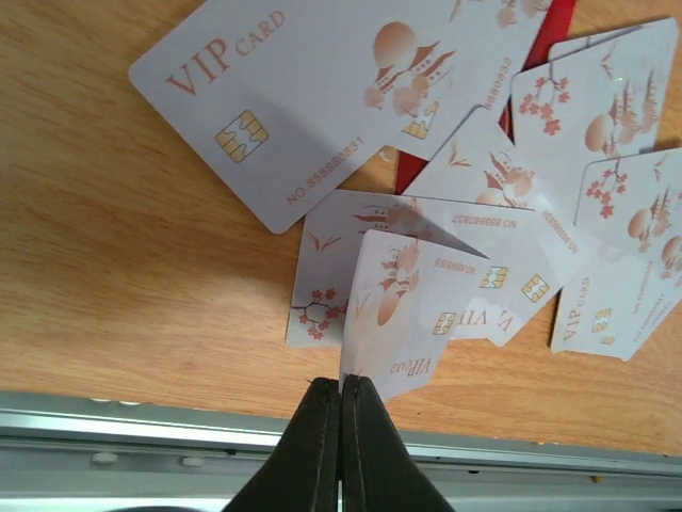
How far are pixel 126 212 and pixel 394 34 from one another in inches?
3.27

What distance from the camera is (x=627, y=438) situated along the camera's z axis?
246 mm

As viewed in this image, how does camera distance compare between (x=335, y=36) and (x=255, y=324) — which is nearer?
(x=335, y=36)

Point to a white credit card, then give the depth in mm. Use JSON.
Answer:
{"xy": [392, 304], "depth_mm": 137}

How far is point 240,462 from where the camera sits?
0.163m

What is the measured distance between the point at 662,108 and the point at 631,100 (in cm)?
1.9

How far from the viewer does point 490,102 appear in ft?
0.415

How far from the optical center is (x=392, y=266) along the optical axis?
0.132 m

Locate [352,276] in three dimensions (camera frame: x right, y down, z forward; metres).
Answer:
(0.005, 0.008, 0.133)

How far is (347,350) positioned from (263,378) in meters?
0.030

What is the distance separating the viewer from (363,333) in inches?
5.30

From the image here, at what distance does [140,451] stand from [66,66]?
127mm

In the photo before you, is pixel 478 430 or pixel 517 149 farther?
pixel 478 430

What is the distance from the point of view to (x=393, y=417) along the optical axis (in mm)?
167

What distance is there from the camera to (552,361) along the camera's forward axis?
190 mm

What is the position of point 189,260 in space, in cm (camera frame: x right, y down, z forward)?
(-4.1, 0.2, 11.4)

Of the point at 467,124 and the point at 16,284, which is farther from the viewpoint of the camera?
the point at 467,124

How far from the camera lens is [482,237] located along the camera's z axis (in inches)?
5.66
